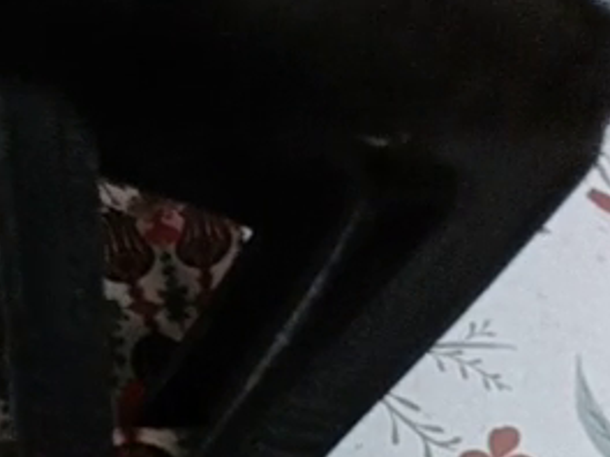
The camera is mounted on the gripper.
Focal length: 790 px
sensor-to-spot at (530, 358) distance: 16.8 cm
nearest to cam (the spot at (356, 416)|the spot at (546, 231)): the spot at (356, 416)
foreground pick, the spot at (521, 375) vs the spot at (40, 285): the spot at (40, 285)
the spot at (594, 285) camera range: 18.4 cm
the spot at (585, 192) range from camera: 20.6 cm
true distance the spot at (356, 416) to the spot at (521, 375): 9.2 cm
